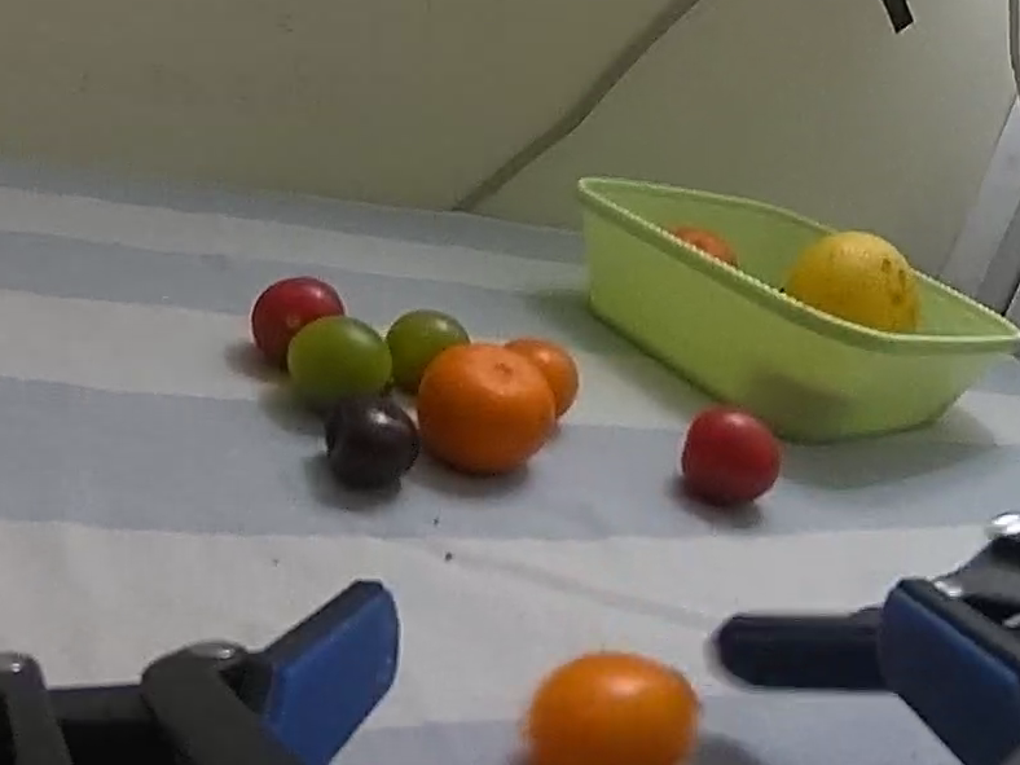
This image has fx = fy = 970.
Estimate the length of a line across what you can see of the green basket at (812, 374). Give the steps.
Real span ≈ 18.2 cm
Edges: (583, 217), (950, 405)
Span in pixels = √((950 − 583)² + (405 − 217)²) = 412 px
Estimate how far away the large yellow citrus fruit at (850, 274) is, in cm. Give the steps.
Real span ≈ 6.0 cm
Edges: (799, 257), (920, 297)
Span in pixels = √((920 − 799)² + (297 − 257)²) = 127 px
Depth = focal length × real span / span in pixels = 970 × 6.0 / 127 = 45.8 cm
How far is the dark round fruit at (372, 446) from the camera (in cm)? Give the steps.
Real span ≈ 2.4 cm
Edges: (372, 395), (372, 488)
Span in pixels = 488 − 395 = 93 px
Depth = focal length × real span / span in pixels = 970 × 2.4 / 93 = 25.0 cm
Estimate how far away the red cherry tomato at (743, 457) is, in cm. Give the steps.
Real span ≈ 3.1 cm
Edges: (683, 453), (781, 460)
Span in pixels = √((781 − 683)² + (460 − 453)²) = 98 px
Depth = focal length × real span / span in pixels = 970 × 3.1 / 98 = 30.7 cm
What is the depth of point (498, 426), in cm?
26.6
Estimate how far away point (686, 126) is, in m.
0.606
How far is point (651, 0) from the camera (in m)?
0.549
